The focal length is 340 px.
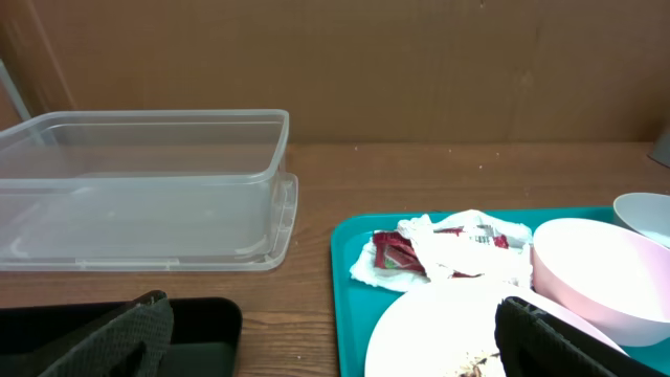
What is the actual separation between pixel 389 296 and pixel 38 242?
1.171 feet

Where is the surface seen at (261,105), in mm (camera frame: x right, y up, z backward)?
(-129, 146, -584)

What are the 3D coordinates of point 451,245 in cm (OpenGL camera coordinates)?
(10.9, -5.3, -32.2)

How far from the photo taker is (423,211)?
43.0 cm

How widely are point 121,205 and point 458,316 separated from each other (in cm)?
31.2

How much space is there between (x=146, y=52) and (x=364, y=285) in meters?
0.502

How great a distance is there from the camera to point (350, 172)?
52.0 cm

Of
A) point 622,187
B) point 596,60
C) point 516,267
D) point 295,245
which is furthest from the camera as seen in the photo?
point 596,60

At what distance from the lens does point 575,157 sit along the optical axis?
0.568m

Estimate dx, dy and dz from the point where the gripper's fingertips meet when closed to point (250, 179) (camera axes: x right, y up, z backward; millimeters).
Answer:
(-73, 43, -201)

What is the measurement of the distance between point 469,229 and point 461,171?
20.1 cm

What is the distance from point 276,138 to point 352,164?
0.146 m

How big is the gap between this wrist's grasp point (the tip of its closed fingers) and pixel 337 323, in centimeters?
18.2

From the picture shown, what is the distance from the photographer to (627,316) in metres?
0.235

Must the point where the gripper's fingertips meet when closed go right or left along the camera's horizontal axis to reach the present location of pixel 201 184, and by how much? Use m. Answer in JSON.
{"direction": "left", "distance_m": 0.116}

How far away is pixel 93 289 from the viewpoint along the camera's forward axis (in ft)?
1.037

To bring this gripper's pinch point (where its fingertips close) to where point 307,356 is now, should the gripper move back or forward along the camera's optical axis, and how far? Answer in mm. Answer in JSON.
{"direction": "forward", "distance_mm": 166}

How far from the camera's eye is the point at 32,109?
0.587m

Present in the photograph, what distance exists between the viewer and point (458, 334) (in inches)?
10.13

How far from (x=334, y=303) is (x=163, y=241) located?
190 millimetres

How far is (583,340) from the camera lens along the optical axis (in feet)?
0.221

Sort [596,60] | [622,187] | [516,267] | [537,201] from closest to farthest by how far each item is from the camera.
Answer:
[516,267]
[537,201]
[622,187]
[596,60]

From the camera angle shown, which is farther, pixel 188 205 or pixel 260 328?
pixel 188 205

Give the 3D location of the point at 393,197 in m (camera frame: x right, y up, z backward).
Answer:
(0.077, -0.010, -0.458)

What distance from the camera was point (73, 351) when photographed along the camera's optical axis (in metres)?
0.061

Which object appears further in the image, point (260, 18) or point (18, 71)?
point (18, 71)

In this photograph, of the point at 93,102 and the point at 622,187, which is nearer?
the point at 622,187
